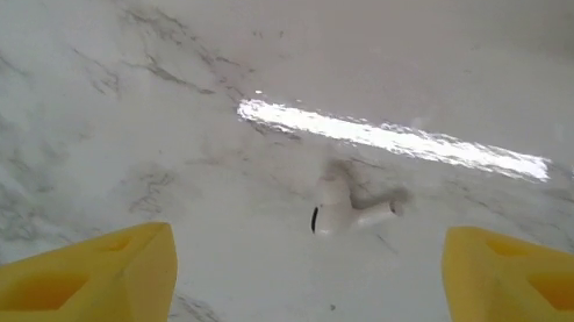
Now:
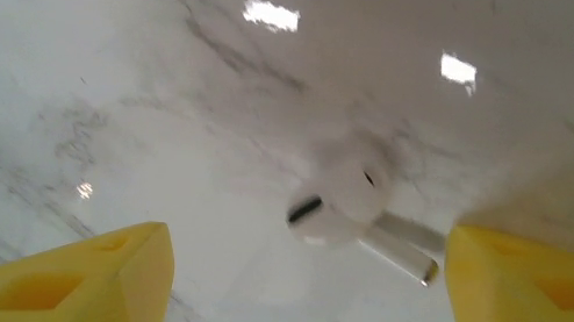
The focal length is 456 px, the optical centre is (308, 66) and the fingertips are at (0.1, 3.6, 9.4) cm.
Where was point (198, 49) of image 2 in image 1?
[239, 124]
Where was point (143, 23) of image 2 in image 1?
[206, 112]
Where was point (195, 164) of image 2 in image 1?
[234, 199]
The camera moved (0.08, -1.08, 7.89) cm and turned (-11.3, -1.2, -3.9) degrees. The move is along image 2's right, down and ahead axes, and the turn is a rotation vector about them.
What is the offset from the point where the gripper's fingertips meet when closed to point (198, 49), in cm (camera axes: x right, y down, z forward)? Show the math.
In image 1: (239, 124)
Lens distortion: small
Without the rotation = (239, 124) rotated by (11.3, 1.2, 3.9) degrees = (248, 29)
Shift in x = 248 - 198 = 50 px
Pixels from centre = 248 - 308 = -60 px
Depth = (focal length * move right - pixels from centre * move ahead) / shift = (456 * 0.08 - (-60) * 7.89) / 50 = (36.48 - (-473.4)) / 50 = 509.88 / 50 = 10.2 cm
Right of the camera = (x - centre x) * depth / focal length = (198 - 308) * 10.2 / 456 = -2.5 cm
Down from the camera = (y - centre y) * depth / focal length = (49 - 66) * 10.2 / 456 = -0.4 cm
From the fingertips = (right, down, depth) - fingertips = (-2.5, -0.4, 10.2) - (0.1, 3.6, 9.4) = (-2.6, -4.0, 0.8) cm
Between the fingers? no
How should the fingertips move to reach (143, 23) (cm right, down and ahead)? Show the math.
In image 1: (206, 112)
Lens distortion: small
Without the rotation = (206, 112) rotated by (11.3, 1.2, 3.9) degrees = (216, 15)
Shift in x = 216 - 143 = 73 px
Pixels from centre = 216 - 308 = -92 px
Depth = (focal length * move right - pixels from centre * move ahead) / shift = (456 * 0.08 - (-92) * 7.89) / 73 = (36.48 - (-725.88)) / 73 = 762.36 / 73 = 10.4 cm
Right of the camera = (x - centre x) * depth / focal length = (143 - 308) * 10.4 / 456 = -3.8 cm
Down from the camera = (y - centre y) * depth / focal length = (23 - 66) * 10.4 / 456 = -1.0 cm
From the fingertips = (right, down, depth) - fingertips = (-3.8, -1.0, 10.4) - (0.1, 3.6, 9.4) = (-3.9, -4.6, 1.0) cm
Between the fingers? no
